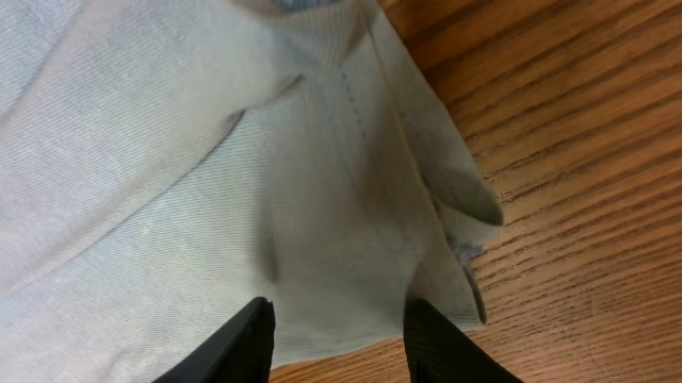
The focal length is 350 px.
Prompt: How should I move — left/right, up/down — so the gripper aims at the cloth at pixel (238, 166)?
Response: 0.028 m left, 0.036 m up

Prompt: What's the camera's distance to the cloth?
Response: 0.098 m

